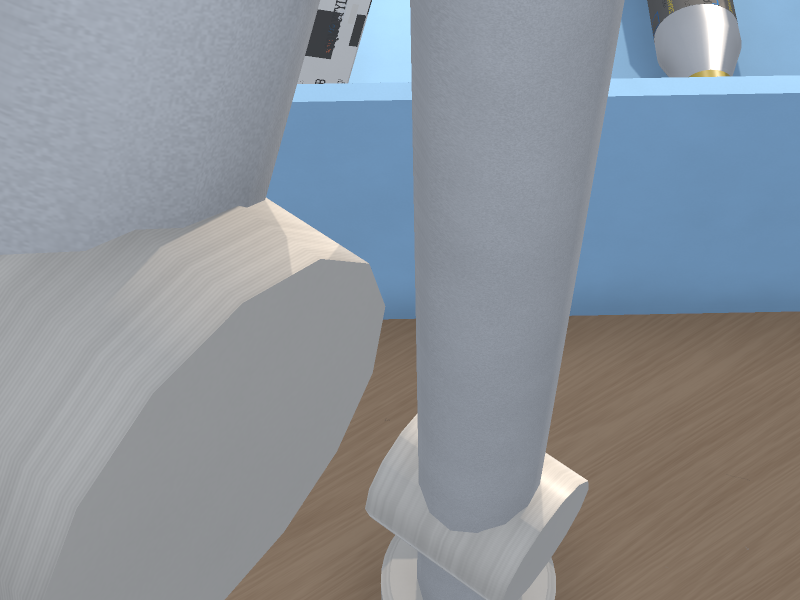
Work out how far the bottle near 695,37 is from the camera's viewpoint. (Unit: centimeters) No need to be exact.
73

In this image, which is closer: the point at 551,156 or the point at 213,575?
point at 213,575

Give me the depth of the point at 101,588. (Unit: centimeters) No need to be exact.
14

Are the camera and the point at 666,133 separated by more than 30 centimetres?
yes

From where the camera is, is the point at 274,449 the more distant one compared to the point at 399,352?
no

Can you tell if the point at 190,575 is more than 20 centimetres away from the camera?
no

